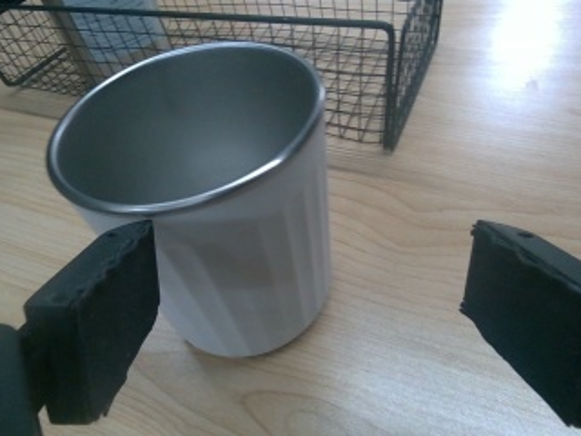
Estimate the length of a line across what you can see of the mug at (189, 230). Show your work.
Real size ≈ 11.7 cm
Endpoints: (183, 49), (193, 343)
Apparent size = sqrt((193 - 183)^2 + (343 - 49)^2) = 294 px
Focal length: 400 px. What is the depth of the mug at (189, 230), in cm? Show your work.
Depth = focal length * real size / apparent size = 400 * 11.7 / 294 = 15.9 cm
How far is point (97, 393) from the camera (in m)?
0.065
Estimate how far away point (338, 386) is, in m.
0.159
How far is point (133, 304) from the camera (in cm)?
7.8
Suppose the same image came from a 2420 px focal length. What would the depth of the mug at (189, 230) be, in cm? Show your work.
Depth = focal length * real size / apparent size = 2420 * 11.7 / 294 = 96.3 cm
